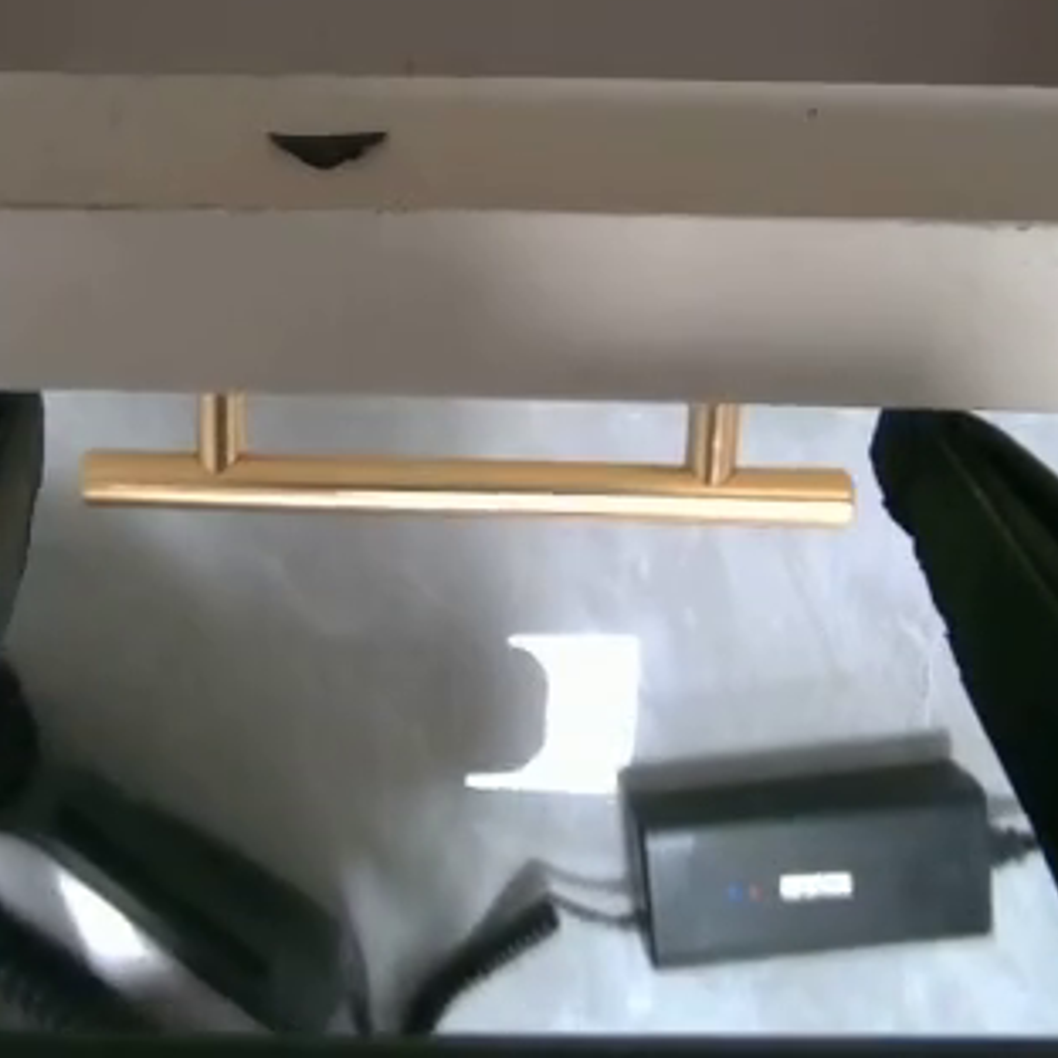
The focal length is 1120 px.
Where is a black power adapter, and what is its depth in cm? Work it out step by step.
Location: (795, 852)
Endpoints: (816, 745), (838, 947)
Span in pixels = sqrt((838 - 816)^2 + (947 - 745)^2) = 203 px
True span: about 12.6 cm
Distance from the camera = focal length * true span / span in pixels = 1120 * 12.6 / 203 = 69.5 cm
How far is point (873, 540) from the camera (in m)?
0.643
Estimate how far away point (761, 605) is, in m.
0.654
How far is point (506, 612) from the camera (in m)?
0.663
